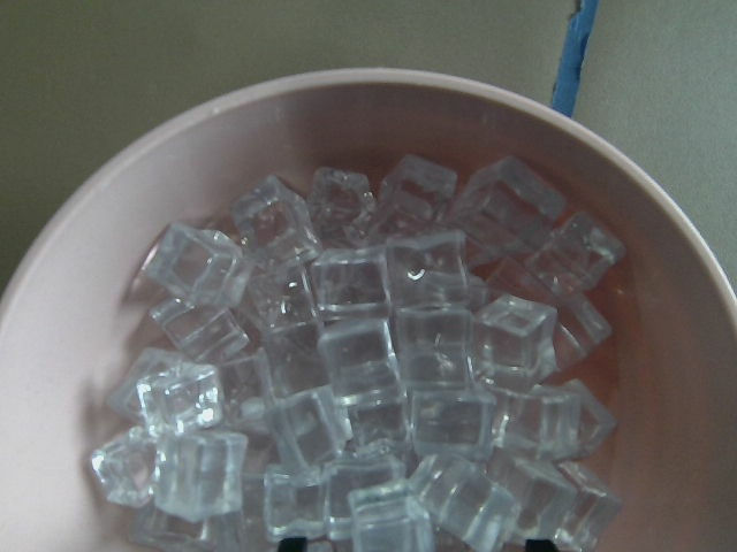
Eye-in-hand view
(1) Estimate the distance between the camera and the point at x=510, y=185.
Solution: The point at x=510, y=185 sits about 160 mm away.
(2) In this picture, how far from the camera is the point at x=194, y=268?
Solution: I'd say 169 mm.
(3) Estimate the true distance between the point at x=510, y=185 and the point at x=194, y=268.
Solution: Estimated: 102 mm.
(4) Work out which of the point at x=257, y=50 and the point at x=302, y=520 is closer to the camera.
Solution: That's the point at x=302, y=520.
